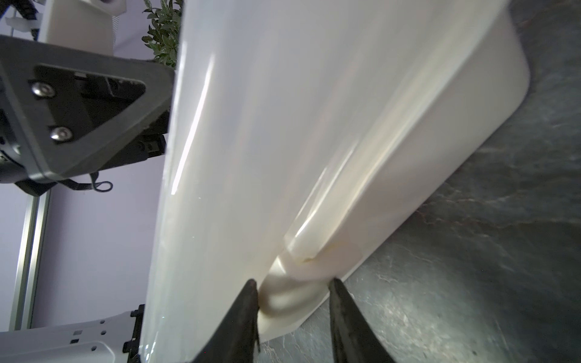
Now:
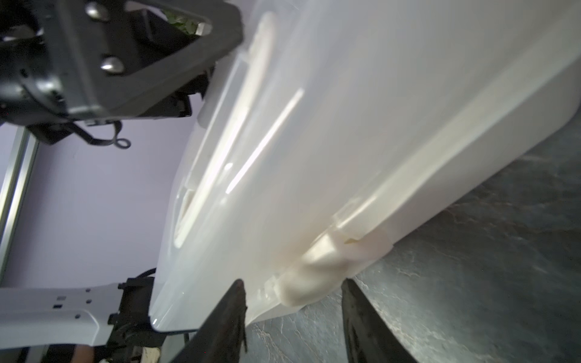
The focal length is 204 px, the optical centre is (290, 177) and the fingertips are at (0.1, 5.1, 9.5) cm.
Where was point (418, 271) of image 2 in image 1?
[396, 277]
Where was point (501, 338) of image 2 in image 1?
[477, 343]
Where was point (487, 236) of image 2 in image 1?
[454, 235]
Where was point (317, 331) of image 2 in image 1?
[314, 343]
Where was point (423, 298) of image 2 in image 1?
[403, 305]
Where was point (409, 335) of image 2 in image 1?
[393, 344]
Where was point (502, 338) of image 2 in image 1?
[478, 343]
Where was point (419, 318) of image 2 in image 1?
[401, 326]
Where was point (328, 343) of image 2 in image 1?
[324, 356]
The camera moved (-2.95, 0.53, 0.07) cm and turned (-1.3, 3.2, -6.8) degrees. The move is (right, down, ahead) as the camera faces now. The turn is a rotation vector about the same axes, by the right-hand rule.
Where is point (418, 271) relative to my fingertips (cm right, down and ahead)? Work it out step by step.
Same point in image 1: (396, 277)
Lens distortion: small
With the camera's turn undone = (396, 277) rotated by (1.3, -3.2, 6.8) degrees = (369, 280)
Disparity in x = 369 - 418 = -49 px
Pixels from centre = 369 - 290 = 79 px
Depth = (focal length · move right - pixels from centre · move ahead) / disparity = (204 · (-2.95) - 79 · 0.07) / (-49) = (-601.8 - 5.53) / (-49) = -607.33 / (-49) = 12.4 cm
Right of the camera ≈ 7.8 cm
Down from the camera ≈ 5.3 cm
From the fingertips = (right, down, depth) - fingertips = (7.8, 5.3, 12.4) - (0.1, 5.1, 9.5) = (7.7, 0.2, 2.9) cm
Would the fingertips close on that exact spot? no
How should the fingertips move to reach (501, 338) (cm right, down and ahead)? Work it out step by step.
Same point in image 1: (477, 343)
Lens distortion: small
With the camera's turn undone = (477, 343) rotated by (1.3, -3.2, 6.8) degrees = (435, 347)
Disparity in x = 435 - 501 = -66 px
Pixels from centre = 435 - 290 = 145 px
Depth = (focal length · move right - pixels from centre · move ahead) / disparity = (204 · (-2.95) - 145 · 0.07) / (-66) = (-601.8 - 10.15) / (-66) = -611.95 / (-66) = 9.3 cm
Right of the camera ≈ 9.6 cm
Down from the camera ≈ 6.8 cm
From the fingertips = (right, down, depth) - fingertips = (9.6, 6.8, 9.3) - (0.1, 5.1, 9.5) = (9.5, 1.7, -0.2) cm
Would the fingertips close on that exact spot? no
